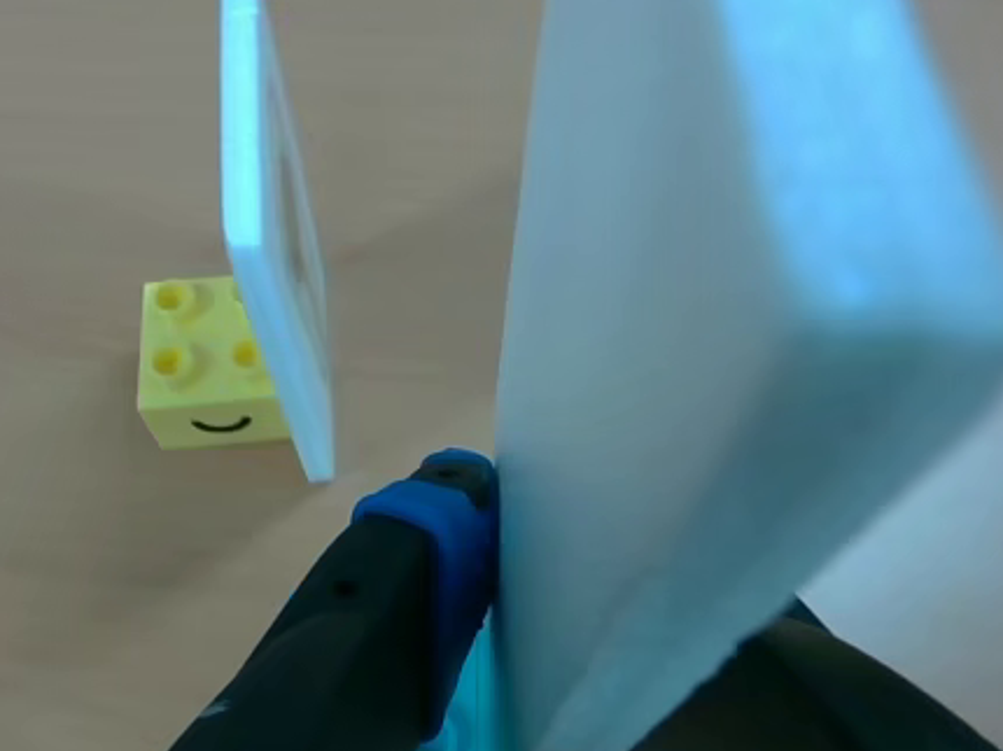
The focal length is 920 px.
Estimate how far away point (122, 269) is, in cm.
21.7
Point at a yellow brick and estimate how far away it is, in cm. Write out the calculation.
Position in the image: (208, 395)
Opposite edges: (197, 280), (216, 444)
Size in the image = √((216 − 197)² + (444 − 280)²) = 165 px
True size ≈ 3.3 cm
Distance = focal length × true size ÷ size in the image = 920 × 3.3 ÷ 165 = 18.4 cm
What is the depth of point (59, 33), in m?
0.25
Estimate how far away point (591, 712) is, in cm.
8.3
